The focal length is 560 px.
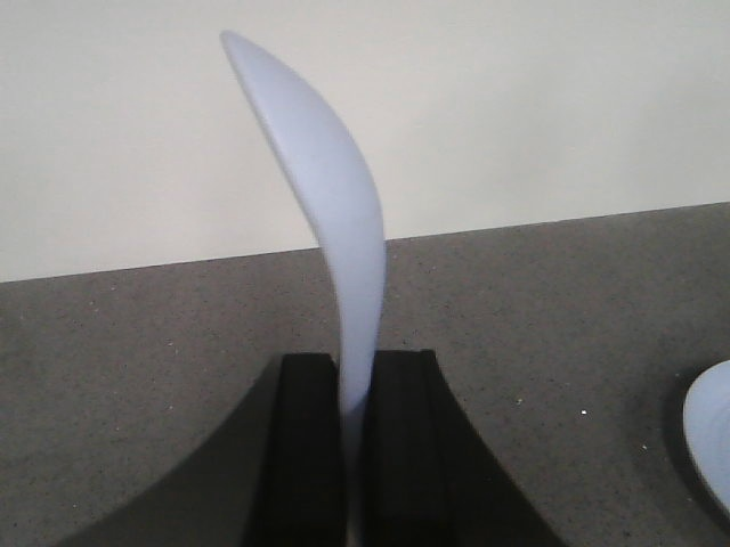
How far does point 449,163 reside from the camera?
69.4 centimetres

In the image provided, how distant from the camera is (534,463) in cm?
49.0

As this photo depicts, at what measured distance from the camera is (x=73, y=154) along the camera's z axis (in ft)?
2.008

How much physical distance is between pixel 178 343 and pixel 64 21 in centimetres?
33.6

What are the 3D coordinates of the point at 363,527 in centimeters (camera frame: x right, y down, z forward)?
(0.2, 3.9, 8.0)

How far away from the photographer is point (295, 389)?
0.102 metres

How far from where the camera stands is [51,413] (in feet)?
1.771

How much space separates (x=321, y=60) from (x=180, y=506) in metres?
0.576

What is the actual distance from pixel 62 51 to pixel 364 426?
579mm

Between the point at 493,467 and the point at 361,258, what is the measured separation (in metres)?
0.039

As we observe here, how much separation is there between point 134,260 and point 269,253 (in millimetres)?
167

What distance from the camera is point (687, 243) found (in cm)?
73.0

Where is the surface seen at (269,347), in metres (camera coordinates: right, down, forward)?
(-0.086, 0.103, 0.602)

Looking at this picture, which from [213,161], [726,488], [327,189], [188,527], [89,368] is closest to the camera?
[188,527]

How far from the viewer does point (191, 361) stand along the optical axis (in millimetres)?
590

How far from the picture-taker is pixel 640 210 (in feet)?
2.584

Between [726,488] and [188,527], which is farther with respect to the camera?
[726,488]

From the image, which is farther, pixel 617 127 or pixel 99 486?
pixel 617 127

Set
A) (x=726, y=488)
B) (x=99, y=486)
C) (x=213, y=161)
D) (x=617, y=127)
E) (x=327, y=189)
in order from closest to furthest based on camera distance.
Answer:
(x=327, y=189), (x=726, y=488), (x=99, y=486), (x=213, y=161), (x=617, y=127)

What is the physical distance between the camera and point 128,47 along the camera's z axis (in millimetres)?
557

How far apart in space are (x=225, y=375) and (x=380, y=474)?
0.521 metres

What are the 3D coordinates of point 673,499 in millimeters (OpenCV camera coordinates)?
(261, 202, 458)

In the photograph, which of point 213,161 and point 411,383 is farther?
point 213,161
